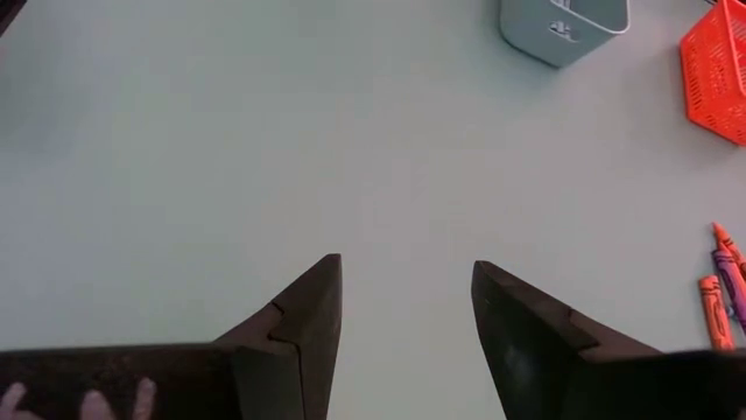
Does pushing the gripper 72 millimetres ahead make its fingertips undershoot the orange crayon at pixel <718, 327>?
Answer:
yep
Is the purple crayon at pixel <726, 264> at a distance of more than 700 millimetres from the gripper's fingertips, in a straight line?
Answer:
nope
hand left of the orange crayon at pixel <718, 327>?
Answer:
yep
